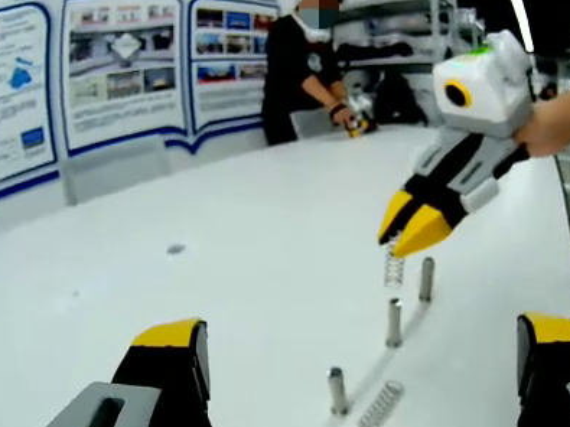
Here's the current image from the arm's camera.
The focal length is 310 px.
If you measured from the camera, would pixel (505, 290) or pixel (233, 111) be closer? pixel (505, 290)
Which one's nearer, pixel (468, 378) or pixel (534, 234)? pixel (468, 378)
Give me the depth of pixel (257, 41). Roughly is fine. 2.4 m
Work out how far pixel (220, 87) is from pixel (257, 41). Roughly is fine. 0.6 m
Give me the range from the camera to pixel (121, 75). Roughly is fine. 1.8 m
